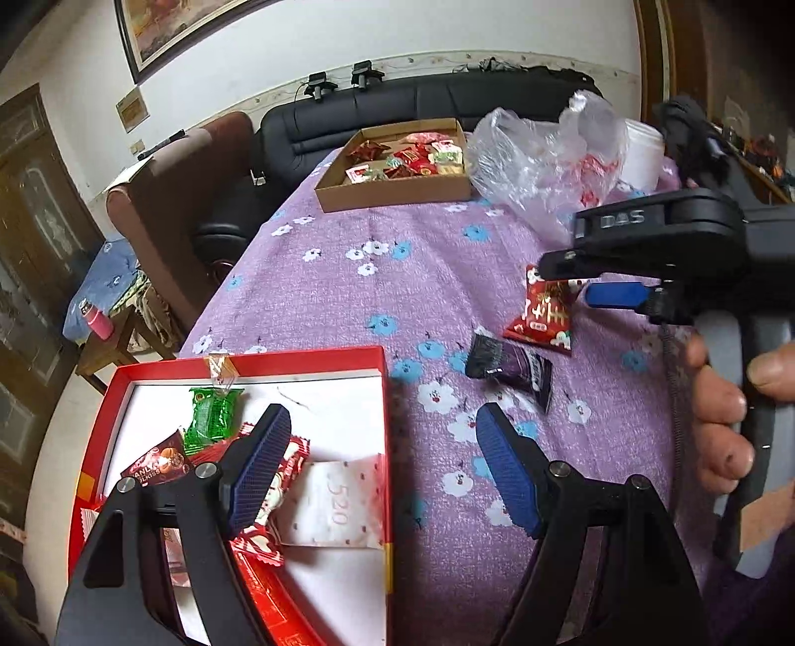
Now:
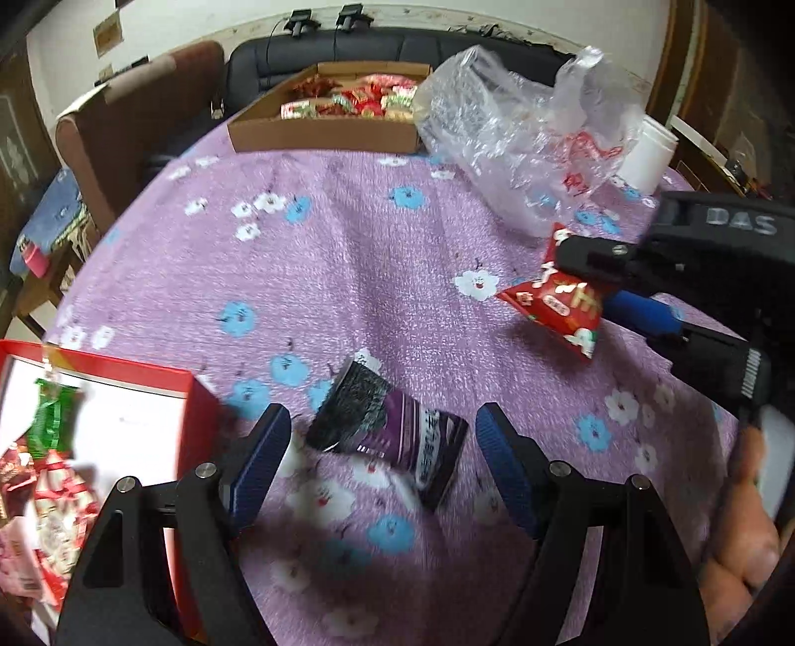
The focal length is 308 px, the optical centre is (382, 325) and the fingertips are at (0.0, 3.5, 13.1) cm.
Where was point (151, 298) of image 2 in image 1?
[297, 321]
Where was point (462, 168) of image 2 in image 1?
[509, 205]
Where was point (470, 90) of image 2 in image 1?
[504, 147]
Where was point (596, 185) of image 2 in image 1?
[605, 196]
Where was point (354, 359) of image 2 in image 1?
[475, 332]
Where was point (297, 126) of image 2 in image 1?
[377, 188]
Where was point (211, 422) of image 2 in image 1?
[388, 389]
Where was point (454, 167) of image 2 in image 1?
[502, 206]
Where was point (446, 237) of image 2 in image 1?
[509, 256]
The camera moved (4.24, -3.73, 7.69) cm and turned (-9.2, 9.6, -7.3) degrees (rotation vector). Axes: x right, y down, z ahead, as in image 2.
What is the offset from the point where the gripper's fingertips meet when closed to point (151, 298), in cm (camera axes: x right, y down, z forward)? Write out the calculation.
In image 1: (297, 321)
Lens distortion: too large to triangulate
Estimated depth ≈ 16.0 cm
Right of the camera ≈ -15.3 cm
Down from the camera ≈ -1.8 cm
Offset = (right, down, depth) - fingertips = (-15.3, -1.8, 16.0) - (0.0, 3.5, 13.1) = (-15.3, -5.3, 2.9) cm
If I closed now, would that point be between the fingertips? no
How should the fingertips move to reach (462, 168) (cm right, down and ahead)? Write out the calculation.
In image 1: (509, 205)
Lens distortion: too large to triangulate
Estimated depth ≈ 19.1 cm
Right of the camera ≈ 5.6 cm
Down from the camera ≈ -11.1 cm
Offset = (right, down, depth) - fingertips = (5.6, -11.1, 19.1) - (0.0, 3.5, 13.1) = (5.6, -14.6, 6.0) cm
If I closed now, would that point be between the fingertips? no
